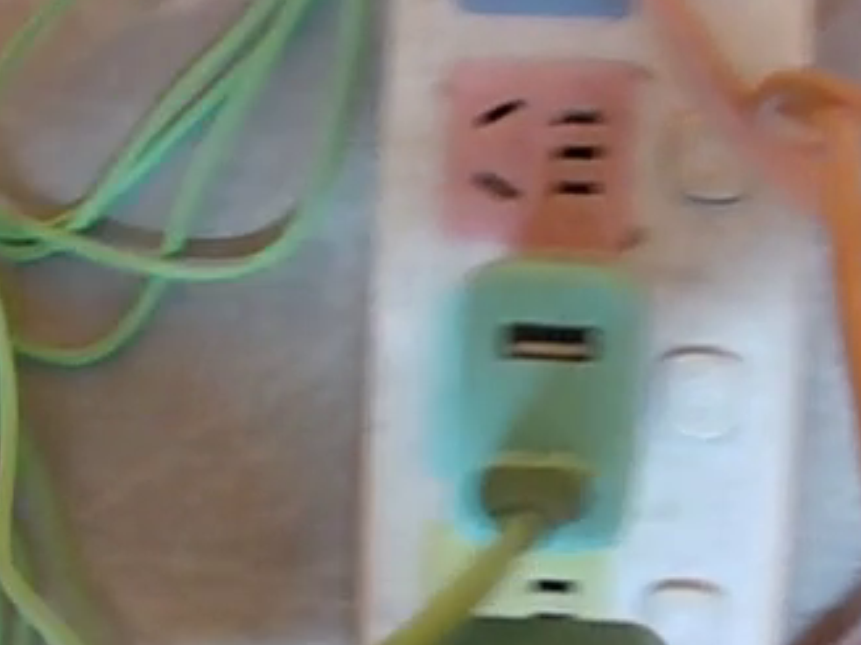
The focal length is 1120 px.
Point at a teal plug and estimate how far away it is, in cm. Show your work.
Position in the image: (544, 389)
Endpoints: (529, 510), (557, 260)
Span in pixels = sqrt((557 - 529)**2 + (510 - 260)**2) = 252 px
True span ~ 4.2 cm
Distance from the camera = focal length * true span / span in pixels = 1120 * 4.2 / 252 = 18.7 cm
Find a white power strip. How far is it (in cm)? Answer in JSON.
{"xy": [500, 79], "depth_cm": 19.9}
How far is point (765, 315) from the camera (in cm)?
19.5
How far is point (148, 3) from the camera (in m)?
0.237
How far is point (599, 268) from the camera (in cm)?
18.6
